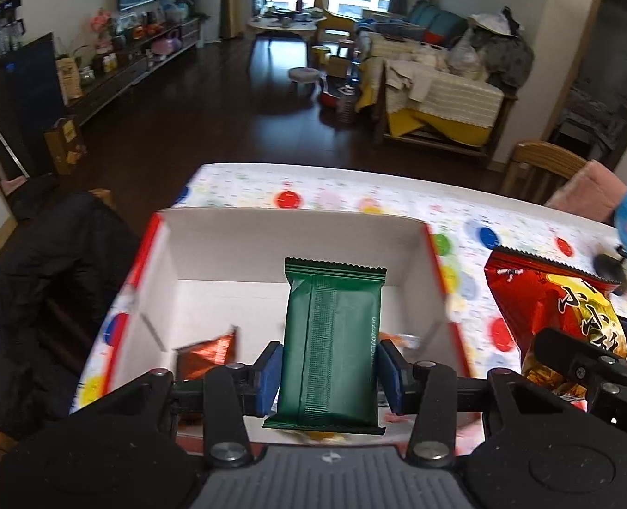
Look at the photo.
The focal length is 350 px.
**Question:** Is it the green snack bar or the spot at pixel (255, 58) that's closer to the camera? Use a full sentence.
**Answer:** Of the green snack bar and the spot at pixel (255, 58), the lower depth value goes to the green snack bar.

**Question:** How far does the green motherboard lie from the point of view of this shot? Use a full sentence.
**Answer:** I don't see any green motherboard in this image.

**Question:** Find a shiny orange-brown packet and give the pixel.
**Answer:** (211, 351)

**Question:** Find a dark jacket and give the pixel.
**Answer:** (52, 282)

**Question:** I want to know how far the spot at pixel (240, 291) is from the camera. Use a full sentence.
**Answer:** The range from the camera to the spot at pixel (240, 291) is 39.0 centimeters.

